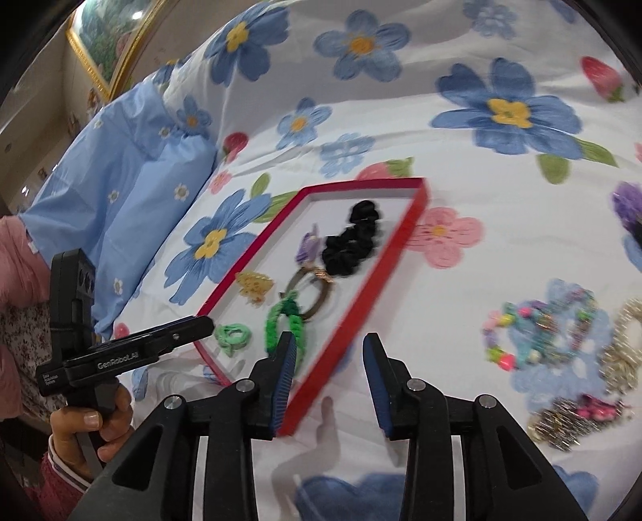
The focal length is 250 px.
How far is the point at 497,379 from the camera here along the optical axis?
128mm

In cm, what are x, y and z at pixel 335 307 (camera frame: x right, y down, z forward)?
(0.9, 3.1, 23.3)

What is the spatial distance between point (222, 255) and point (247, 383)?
0.37m

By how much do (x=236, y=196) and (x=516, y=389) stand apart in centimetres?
57.2

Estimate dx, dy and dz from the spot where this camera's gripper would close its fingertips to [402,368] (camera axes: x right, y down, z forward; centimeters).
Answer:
(3.0, 0.2, -3.6)

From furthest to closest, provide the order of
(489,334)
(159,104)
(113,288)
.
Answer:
(159,104), (113,288), (489,334)

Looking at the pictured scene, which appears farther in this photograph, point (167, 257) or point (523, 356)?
point (167, 257)

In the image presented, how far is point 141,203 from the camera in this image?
0.53 metres

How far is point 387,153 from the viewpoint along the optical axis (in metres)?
0.34

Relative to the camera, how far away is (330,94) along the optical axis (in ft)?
1.37

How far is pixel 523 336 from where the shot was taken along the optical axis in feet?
0.44

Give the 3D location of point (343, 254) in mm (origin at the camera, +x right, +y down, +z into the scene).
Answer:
(18, -20, 247)

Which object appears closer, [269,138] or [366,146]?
[366,146]

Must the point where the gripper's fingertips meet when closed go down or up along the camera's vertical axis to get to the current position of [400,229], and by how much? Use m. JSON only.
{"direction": "up", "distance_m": 0.079}

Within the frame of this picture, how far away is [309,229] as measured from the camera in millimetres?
340

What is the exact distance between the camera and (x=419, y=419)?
0.06 meters

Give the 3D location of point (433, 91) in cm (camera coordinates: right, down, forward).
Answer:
(19.9, -34.1, 33.2)

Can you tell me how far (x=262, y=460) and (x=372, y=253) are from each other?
21.8 cm

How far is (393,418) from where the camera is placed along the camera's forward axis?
67 mm

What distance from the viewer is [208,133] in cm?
61.7

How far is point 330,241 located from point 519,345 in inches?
8.32

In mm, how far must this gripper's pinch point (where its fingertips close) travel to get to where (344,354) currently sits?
69

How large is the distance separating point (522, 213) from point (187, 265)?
549 millimetres

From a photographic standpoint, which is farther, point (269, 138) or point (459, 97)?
point (269, 138)

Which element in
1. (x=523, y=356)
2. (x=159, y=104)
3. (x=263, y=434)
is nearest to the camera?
(x=263, y=434)

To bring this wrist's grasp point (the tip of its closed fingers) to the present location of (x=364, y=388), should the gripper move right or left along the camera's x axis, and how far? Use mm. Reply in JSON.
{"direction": "right", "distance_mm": 28}

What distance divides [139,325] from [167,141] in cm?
63.0
